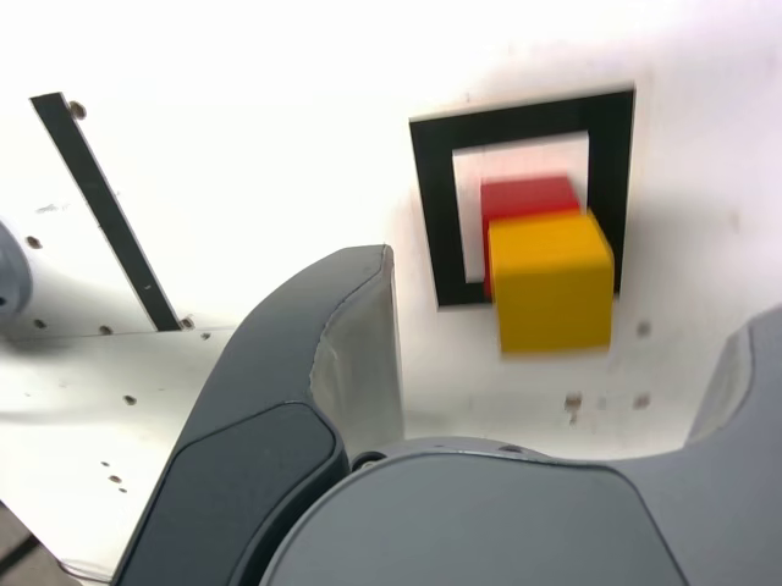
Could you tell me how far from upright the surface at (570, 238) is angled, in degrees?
roughly 4 degrees
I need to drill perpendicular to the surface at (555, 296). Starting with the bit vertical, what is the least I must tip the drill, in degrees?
roughly 3 degrees
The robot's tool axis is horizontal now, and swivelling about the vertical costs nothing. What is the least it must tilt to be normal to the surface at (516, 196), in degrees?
roughly 0 degrees
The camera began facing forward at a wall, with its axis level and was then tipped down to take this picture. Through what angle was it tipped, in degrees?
roughly 56 degrees
